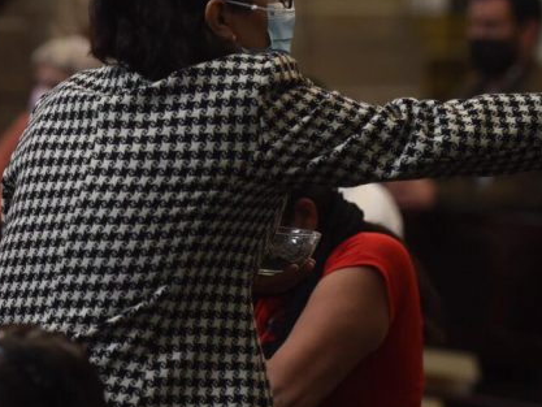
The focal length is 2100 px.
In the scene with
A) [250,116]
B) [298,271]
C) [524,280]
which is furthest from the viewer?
[524,280]

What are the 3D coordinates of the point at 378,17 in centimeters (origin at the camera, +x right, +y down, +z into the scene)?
(53, -92, 1039)

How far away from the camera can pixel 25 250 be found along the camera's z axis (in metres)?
2.70

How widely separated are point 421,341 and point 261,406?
0.81 m

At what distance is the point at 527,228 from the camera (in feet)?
20.3

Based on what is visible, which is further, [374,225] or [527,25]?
[527,25]

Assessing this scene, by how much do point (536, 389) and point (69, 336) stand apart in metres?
3.32

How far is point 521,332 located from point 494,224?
0.35 meters

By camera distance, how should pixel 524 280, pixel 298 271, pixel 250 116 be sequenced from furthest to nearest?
pixel 524 280 > pixel 298 271 > pixel 250 116

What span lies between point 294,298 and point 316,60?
22.2ft

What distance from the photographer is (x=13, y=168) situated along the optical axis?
2823 mm

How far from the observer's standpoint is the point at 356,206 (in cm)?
356

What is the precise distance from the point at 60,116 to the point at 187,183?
22 centimetres

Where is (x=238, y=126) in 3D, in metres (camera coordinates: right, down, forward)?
(-0.04, -0.10, 2.64)

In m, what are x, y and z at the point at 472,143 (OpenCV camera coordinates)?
(0.25, -0.08, 2.64)

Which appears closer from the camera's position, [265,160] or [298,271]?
[265,160]

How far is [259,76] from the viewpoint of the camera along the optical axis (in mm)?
2645

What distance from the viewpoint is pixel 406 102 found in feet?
8.78

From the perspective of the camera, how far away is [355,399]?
3.48m

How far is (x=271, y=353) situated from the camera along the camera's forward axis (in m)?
3.49

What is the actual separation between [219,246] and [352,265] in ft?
2.37

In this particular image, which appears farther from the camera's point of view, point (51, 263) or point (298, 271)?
point (298, 271)

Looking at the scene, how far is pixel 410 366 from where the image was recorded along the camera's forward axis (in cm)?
348
